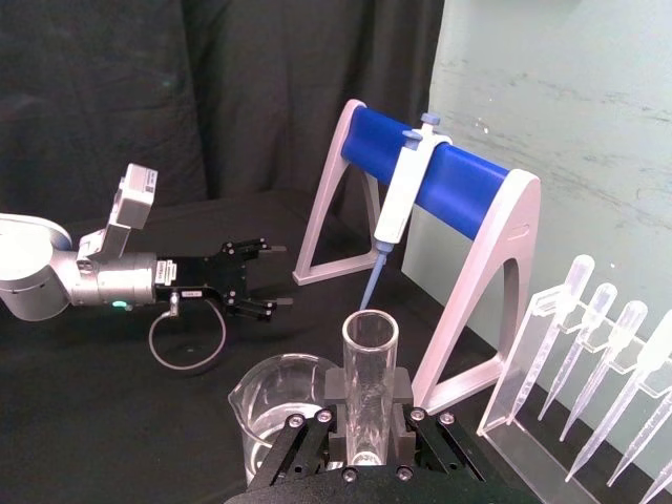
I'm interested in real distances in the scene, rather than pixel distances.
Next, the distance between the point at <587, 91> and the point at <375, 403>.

28.0 inches

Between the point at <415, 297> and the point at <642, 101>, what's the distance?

17.1 inches

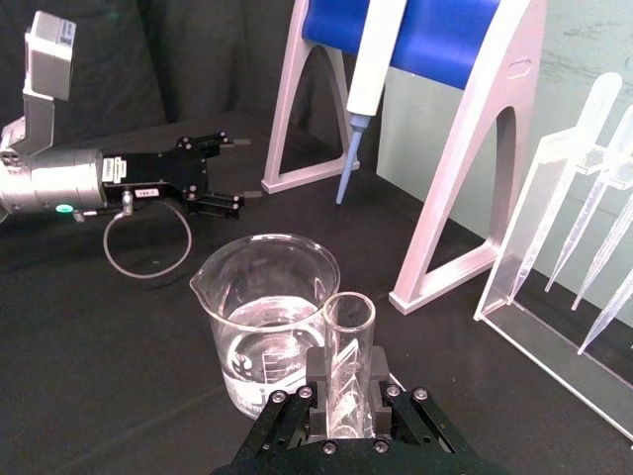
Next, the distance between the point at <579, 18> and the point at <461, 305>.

19.2 inches

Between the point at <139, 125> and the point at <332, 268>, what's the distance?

25.6 inches

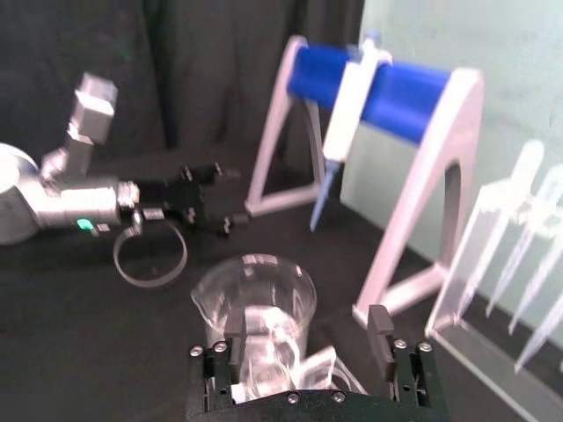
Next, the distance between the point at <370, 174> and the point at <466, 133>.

25.6 inches

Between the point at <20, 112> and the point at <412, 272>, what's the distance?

29.9 inches

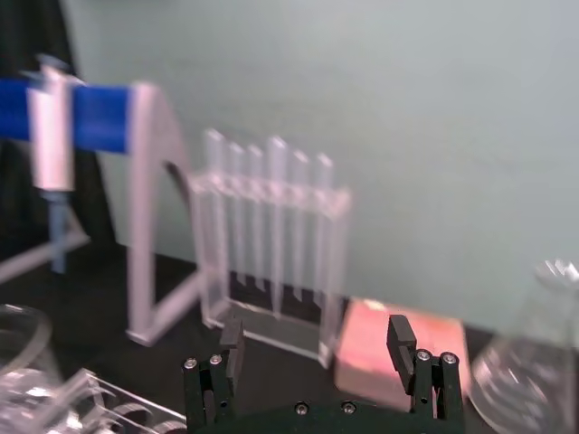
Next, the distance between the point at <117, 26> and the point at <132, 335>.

27.3 inches

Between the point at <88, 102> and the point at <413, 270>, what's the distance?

26.0 inches

